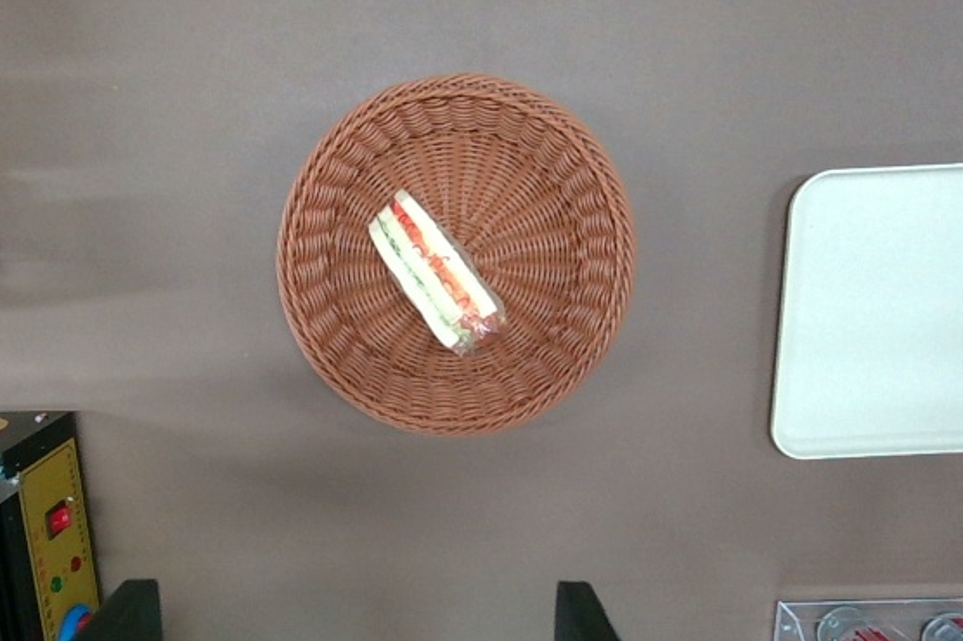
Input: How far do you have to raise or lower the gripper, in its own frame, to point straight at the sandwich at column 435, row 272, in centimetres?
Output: 7.2 cm up.
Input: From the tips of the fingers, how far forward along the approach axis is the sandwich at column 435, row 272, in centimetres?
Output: 36.8 cm.
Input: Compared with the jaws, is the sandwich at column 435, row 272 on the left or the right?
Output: Right.
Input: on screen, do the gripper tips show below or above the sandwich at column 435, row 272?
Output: Below.
